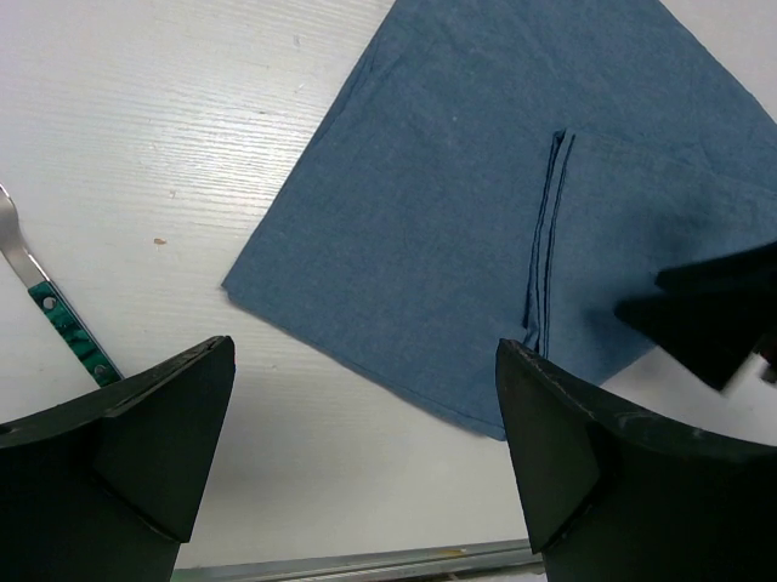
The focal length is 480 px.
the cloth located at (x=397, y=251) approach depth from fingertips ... 151 mm
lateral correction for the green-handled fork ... left
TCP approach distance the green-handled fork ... 84 mm
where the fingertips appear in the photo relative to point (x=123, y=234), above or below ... below
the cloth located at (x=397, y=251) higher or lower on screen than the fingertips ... higher
